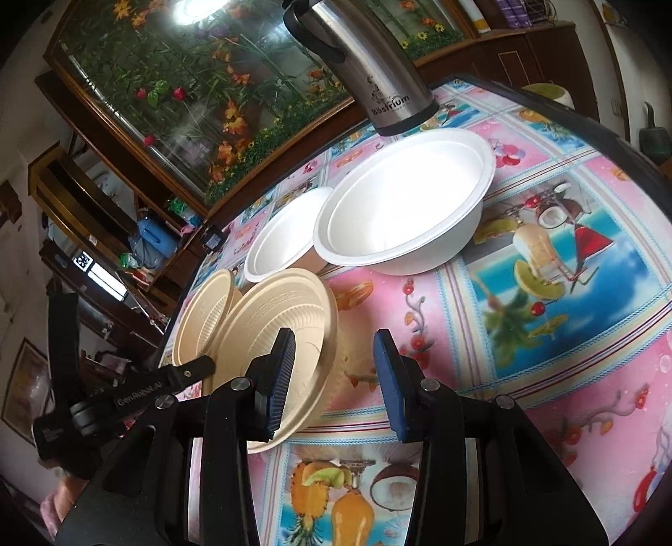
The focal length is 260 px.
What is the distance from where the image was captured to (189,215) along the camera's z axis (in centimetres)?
141.8

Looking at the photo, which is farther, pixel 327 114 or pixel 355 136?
pixel 327 114

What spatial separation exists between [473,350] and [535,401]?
48 mm

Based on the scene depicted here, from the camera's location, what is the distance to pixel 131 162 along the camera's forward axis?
1.216 metres

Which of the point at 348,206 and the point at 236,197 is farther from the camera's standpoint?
the point at 236,197

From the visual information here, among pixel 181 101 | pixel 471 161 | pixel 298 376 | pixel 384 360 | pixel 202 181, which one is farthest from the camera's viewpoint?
pixel 202 181

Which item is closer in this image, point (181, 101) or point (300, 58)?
point (300, 58)

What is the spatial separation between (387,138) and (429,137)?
213 millimetres

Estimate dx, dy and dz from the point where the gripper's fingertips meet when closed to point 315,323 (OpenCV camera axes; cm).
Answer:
(-1.6, 0.6, 9.2)

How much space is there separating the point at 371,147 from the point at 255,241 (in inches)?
9.91

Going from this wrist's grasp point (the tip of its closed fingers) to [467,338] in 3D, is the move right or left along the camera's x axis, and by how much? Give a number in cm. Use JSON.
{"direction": "right", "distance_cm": 7.7}

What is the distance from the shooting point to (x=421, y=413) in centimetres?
7.1

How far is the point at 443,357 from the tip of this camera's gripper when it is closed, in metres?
0.065

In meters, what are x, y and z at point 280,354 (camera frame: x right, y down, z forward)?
(-0.022, 0.033, 0.103)

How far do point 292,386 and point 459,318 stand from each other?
137mm

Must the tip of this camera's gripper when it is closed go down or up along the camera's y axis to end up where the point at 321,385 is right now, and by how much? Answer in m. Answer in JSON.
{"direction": "down", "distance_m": 0.021}

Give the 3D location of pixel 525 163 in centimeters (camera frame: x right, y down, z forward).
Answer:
(17.3, -9.9, 16.8)

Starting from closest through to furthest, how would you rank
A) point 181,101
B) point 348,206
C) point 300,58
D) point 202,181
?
point 348,206 < point 300,58 < point 181,101 < point 202,181

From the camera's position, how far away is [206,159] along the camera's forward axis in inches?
49.28

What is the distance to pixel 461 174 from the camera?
0.177 metres

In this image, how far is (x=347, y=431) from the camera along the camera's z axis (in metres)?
0.143

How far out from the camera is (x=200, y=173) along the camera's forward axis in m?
1.324

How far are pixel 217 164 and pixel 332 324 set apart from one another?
4.763ft

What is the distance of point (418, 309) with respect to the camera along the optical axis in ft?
0.550

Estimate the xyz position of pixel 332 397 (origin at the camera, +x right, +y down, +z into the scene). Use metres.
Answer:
(0.000, 0.086, 0.166)

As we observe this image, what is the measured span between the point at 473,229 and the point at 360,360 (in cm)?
11.8

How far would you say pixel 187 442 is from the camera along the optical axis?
0.062 m
